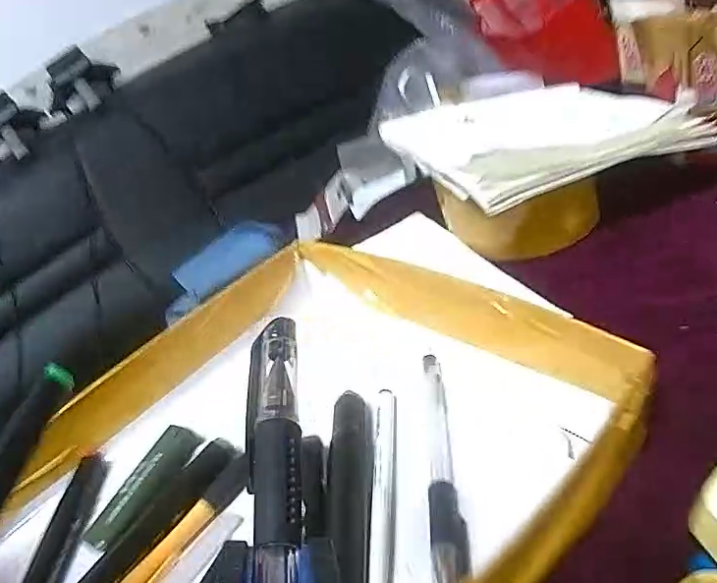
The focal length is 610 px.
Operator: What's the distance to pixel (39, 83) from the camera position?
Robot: Around 1155 mm
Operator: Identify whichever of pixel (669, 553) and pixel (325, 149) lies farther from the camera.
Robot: Pixel (325, 149)
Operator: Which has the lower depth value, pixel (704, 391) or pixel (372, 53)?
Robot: Pixel (704, 391)
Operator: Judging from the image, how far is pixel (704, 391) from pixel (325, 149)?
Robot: Around 1091 mm
